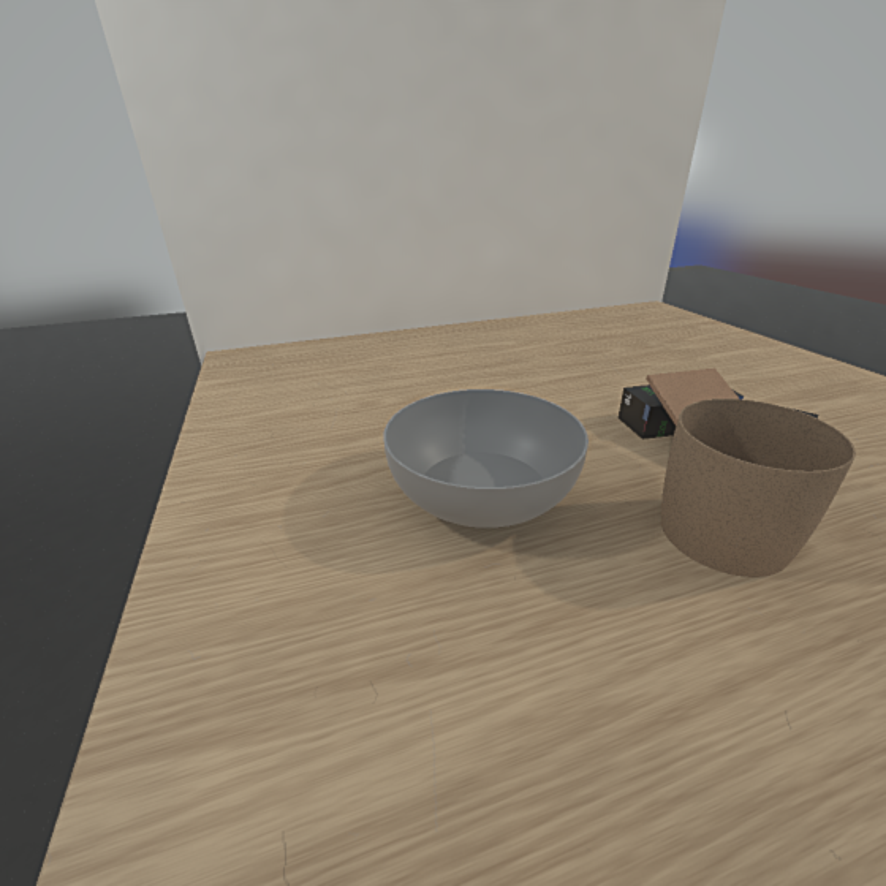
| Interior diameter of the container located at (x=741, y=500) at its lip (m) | 0.087 |
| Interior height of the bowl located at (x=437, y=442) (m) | 0.048 |
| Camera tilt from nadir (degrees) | 60 |
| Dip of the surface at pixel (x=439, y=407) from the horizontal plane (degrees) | 84 |
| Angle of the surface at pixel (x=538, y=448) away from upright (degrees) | 39 |
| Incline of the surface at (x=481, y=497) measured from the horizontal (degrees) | 88 |
